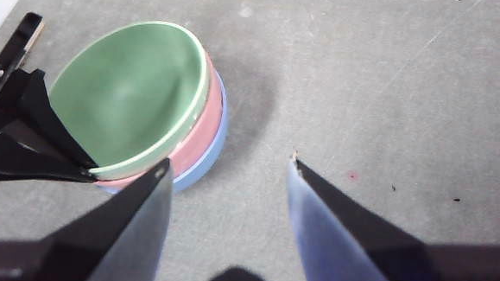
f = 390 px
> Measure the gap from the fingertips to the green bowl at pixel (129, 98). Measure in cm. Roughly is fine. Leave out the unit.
26
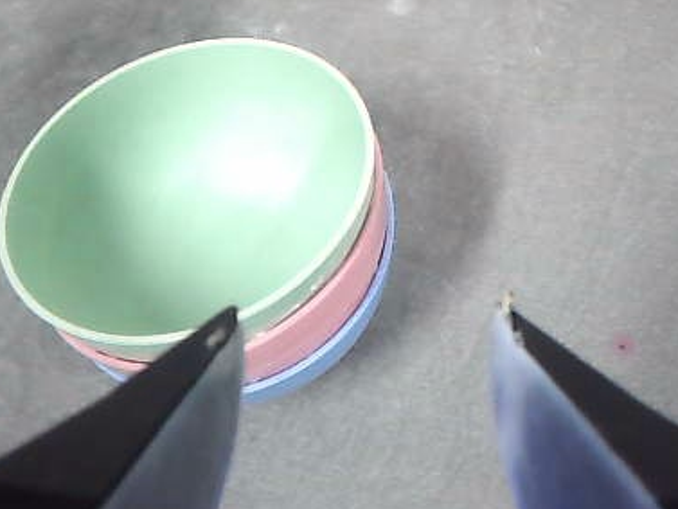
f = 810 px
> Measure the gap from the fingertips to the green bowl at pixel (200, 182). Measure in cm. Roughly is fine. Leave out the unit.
27
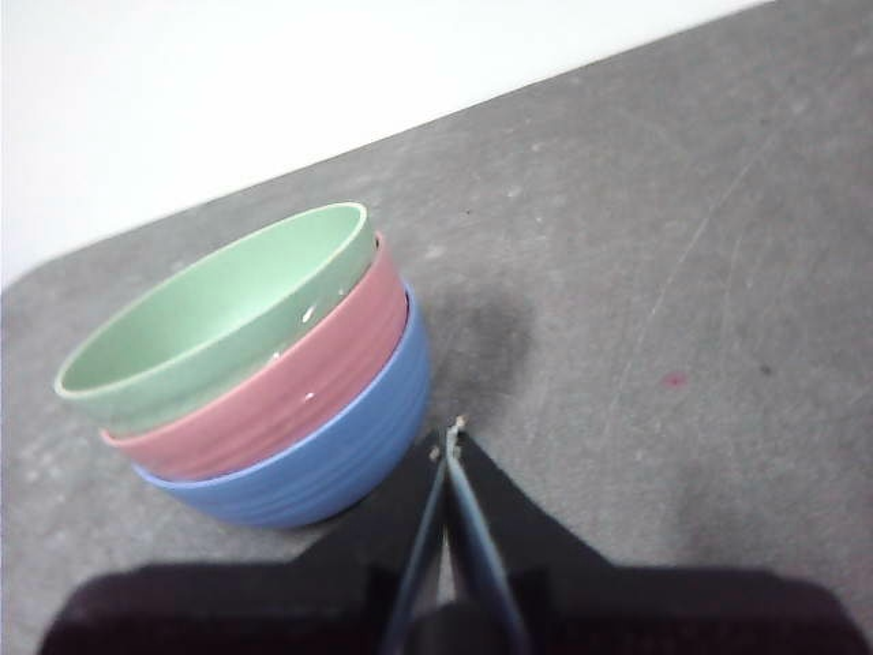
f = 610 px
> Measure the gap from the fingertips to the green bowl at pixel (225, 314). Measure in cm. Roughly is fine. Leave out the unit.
25
